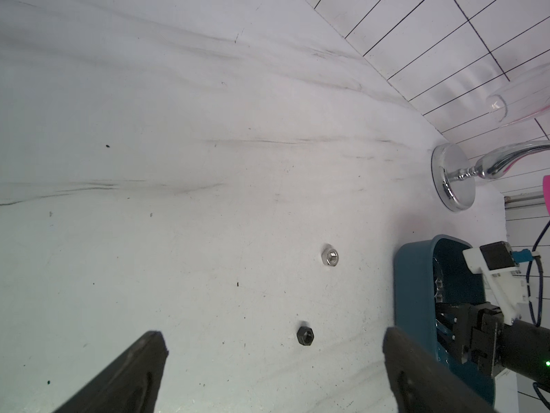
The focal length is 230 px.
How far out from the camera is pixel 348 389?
1.021 ft

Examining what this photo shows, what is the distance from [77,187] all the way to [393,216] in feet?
1.465

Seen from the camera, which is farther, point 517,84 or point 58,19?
point 517,84

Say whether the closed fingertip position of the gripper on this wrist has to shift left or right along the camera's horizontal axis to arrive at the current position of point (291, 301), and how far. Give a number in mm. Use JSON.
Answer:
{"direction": "right", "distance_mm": 24}

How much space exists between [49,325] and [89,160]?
0.126 metres

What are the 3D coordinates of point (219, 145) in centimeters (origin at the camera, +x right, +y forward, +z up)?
(-6.5, 26.5, 6.6)

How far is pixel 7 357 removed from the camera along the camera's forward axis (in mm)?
152

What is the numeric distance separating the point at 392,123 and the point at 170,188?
44.1 centimetres

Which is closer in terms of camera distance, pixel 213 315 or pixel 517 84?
pixel 213 315

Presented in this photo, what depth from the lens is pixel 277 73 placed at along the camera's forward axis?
33.2 centimetres

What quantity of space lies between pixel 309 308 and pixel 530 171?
0.709 metres

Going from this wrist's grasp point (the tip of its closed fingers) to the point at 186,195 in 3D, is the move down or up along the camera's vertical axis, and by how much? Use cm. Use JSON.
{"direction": "up", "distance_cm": 6.1}

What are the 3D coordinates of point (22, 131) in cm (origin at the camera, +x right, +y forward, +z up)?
(-20.2, 17.4, 5.6)

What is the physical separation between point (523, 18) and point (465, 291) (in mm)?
416

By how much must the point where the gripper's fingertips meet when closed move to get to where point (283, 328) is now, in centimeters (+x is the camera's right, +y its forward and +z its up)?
(1.4, 17.7, -8.3)

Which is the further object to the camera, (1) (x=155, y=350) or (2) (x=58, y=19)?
(2) (x=58, y=19)

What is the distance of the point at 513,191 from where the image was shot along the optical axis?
0.689 m

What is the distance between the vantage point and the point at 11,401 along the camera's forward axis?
150 mm

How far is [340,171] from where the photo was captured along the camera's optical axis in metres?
0.369

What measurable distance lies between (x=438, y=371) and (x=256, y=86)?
12.45 inches

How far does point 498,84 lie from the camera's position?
1.512 feet

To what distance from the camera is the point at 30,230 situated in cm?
16.8

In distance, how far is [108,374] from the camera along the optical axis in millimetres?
68

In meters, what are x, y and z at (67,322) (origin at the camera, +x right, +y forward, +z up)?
(-0.162, 0.171, -0.084)

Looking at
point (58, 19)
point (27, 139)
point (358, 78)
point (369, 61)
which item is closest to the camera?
point (27, 139)

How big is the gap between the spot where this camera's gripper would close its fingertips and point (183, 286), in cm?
15.3

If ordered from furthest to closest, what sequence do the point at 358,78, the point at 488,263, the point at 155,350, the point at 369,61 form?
the point at 369,61
the point at 358,78
the point at 488,263
the point at 155,350
